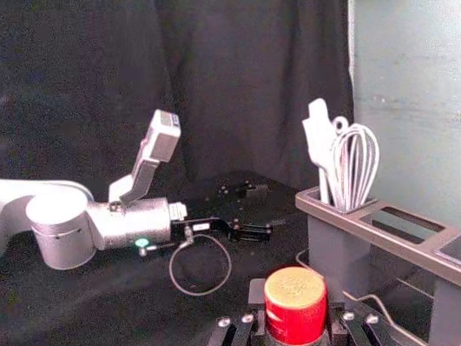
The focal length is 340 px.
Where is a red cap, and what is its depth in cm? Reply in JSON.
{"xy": [296, 306], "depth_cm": 13.0}
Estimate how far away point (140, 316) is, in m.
0.439
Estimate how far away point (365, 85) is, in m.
0.943
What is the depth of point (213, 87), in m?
0.862
